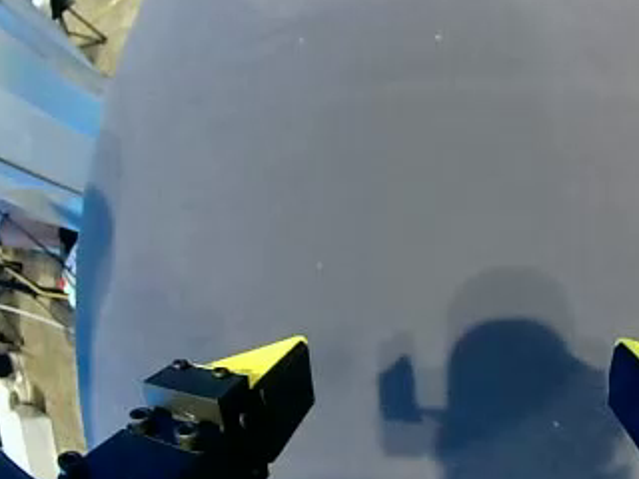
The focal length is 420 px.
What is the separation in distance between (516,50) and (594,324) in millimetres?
180

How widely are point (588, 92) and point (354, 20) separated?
17.9cm

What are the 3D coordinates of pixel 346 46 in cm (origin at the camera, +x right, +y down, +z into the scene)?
(1.3, -13.9, 28.5)

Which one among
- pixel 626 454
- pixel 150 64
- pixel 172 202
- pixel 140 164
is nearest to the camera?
pixel 626 454

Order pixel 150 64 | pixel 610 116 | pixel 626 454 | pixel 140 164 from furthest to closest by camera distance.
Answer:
pixel 150 64
pixel 140 164
pixel 610 116
pixel 626 454

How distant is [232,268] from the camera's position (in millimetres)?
291

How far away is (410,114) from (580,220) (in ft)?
0.408

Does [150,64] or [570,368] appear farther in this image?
[150,64]

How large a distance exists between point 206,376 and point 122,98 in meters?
0.395

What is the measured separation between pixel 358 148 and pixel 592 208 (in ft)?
0.488

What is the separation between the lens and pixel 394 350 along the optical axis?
0.769 feet

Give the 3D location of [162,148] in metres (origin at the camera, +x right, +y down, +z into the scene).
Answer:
(-0.142, -0.072, 0.346)

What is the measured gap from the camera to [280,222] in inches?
11.02

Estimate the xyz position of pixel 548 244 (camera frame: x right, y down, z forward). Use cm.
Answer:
(12.4, 0.5, 20.5)

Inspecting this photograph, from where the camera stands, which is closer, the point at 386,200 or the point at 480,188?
the point at 480,188

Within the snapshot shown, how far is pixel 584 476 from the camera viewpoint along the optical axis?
17.6cm

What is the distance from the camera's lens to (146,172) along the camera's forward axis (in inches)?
13.77

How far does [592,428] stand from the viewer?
0.179 metres

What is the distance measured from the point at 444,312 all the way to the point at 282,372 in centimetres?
14.4

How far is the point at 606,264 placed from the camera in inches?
7.44

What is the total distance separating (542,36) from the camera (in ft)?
0.733

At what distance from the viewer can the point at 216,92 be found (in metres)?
0.331

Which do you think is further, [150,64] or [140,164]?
[150,64]
